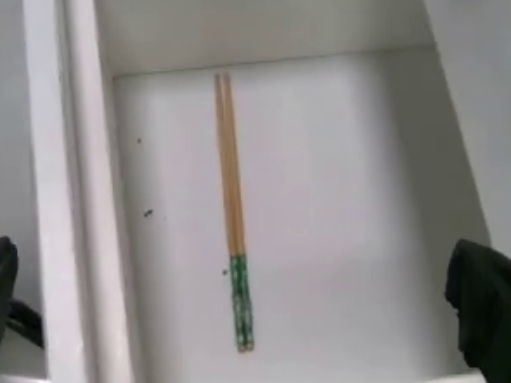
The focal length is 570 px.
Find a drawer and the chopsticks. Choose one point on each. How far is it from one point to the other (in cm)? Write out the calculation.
Drawer: pixel (78, 305), depth ~ 27.1 cm
Chopsticks: pixel (234, 201), depth ~ 47.2 cm
Gap in the image plane ~ 11.6 cm
Depth gap = 47.2 - 27.1 = 20.1 cm
Straight-line distance = sqrt(gap in the image plane**2 + depth gap**2) = sqrt(11.6**2 + 20.1**2) = 23.2 cm
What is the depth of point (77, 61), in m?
0.36
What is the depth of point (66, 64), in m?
0.34
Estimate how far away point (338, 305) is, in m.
0.45
